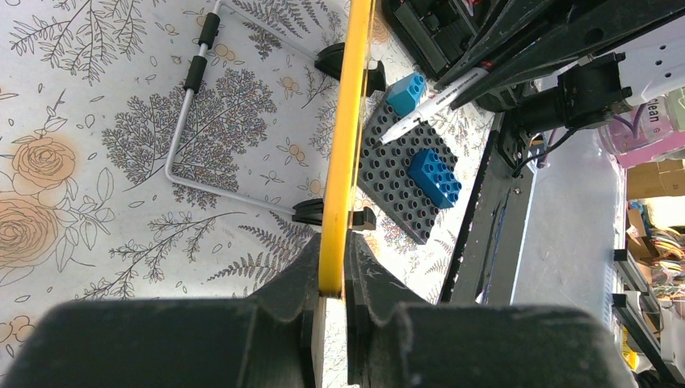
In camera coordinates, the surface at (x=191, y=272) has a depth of 0.233 metres.
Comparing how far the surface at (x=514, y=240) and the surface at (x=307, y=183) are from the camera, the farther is the surface at (x=514, y=240).
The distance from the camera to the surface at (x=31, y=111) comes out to 0.194 metres.
